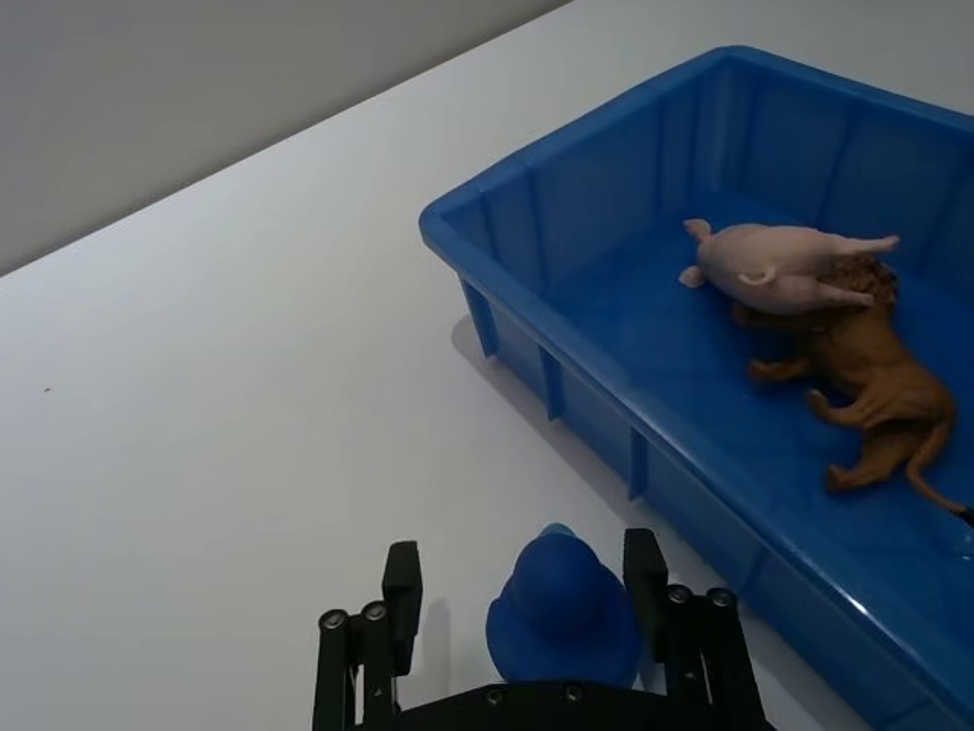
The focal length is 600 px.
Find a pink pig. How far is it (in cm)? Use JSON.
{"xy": [784, 267], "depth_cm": 19.3}
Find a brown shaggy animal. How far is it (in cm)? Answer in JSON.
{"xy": [868, 396], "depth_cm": 19.9}
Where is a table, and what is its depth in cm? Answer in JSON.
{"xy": [230, 396], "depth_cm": 28.2}
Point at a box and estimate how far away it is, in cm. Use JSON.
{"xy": [502, 229], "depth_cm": 24.6}
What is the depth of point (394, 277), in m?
0.319
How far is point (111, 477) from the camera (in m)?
0.262
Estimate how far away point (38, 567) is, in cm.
23.9
